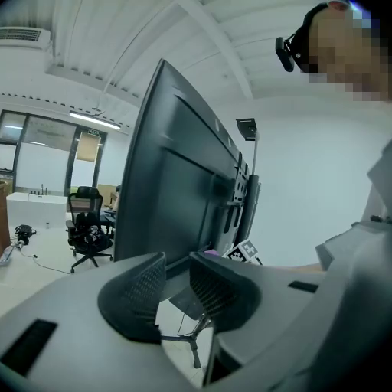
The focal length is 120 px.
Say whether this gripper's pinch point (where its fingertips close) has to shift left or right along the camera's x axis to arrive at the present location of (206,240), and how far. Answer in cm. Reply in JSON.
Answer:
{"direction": "right", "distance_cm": 6.8}

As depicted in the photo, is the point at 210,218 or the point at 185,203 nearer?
the point at 185,203

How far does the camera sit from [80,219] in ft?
3.71

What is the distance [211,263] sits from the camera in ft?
0.27

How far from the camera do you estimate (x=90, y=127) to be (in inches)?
93.55

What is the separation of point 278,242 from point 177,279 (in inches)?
59.46

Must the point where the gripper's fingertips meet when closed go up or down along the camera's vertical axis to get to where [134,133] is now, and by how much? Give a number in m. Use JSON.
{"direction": "up", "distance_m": 0.191}

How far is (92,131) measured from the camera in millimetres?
2445

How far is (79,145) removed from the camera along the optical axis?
2.26m

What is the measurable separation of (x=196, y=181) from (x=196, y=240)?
0.25 meters

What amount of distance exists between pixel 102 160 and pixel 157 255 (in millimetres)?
4215

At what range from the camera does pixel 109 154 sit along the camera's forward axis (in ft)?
9.82

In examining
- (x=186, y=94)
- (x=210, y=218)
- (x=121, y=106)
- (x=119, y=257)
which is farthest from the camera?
(x=121, y=106)

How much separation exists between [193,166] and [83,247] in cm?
180.0

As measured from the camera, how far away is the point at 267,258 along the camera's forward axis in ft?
4.39

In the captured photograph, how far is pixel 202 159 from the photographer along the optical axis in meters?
0.42

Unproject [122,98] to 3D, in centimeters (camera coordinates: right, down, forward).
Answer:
(-154.3, -219.9, 174.2)

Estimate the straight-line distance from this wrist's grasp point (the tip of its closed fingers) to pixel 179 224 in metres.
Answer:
0.27

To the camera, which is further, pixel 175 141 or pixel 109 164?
pixel 109 164

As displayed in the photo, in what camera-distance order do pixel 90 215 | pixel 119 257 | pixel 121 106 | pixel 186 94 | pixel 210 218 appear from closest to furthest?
pixel 119 257 → pixel 186 94 → pixel 210 218 → pixel 90 215 → pixel 121 106

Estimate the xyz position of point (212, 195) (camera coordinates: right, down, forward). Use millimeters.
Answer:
(76, -2, 528)

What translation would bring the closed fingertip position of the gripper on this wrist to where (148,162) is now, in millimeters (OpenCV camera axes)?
(-100, -130, 131)

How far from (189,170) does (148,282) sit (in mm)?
334

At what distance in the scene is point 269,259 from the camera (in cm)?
132.7

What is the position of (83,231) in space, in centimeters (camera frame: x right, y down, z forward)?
(-151.5, 51.3, 109.9)

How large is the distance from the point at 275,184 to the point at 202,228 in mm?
1377

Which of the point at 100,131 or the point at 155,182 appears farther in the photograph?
the point at 100,131
